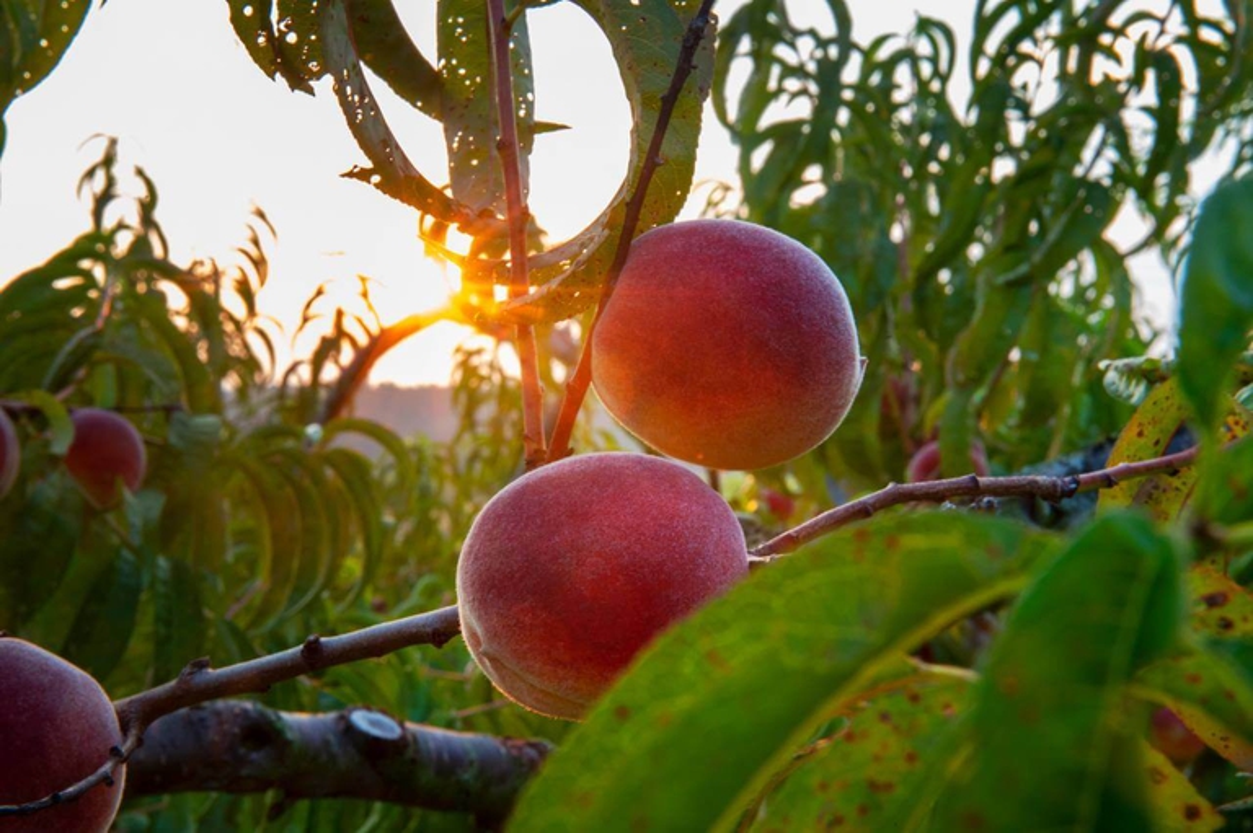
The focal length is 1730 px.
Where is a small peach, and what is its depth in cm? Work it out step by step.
Position in the image: (588, 571)
Edges: (473, 652), (712, 489)
Apparent size = sqrt((712 - 473)^2 + (652 - 489)^2) = 289 px
True size: about 6.8 cm
Depth = focal length * true size / apparent size = 1730 * 6.8 / 289 = 40.7 cm
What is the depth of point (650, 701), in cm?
27.8
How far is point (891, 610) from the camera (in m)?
0.28
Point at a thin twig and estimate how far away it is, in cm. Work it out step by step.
Position in the image: (965, 489)
Edges: (749, 555), (1196, 450)
Apparent size = sqrt((1196 - 749)^2 + (555 - 450)^2) = 459 px
True size: about 11.3 cm
Depth = focal length * true size / apparent size = 1730 * 11.3 / 459 = 42.6 cm
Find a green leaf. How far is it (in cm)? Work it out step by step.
Position in the image: (364, 511)
Edges: (351, 452), (369, 584)
Apparent size = sqrt((369 - 351)^2 + (584 - 452)^2) = 133 px
True size: about 7.4 cm
Depth = focal length * true size / apparent size = 1730 * 7.4 / 133 = 96.3 cm
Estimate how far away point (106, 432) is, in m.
0.94
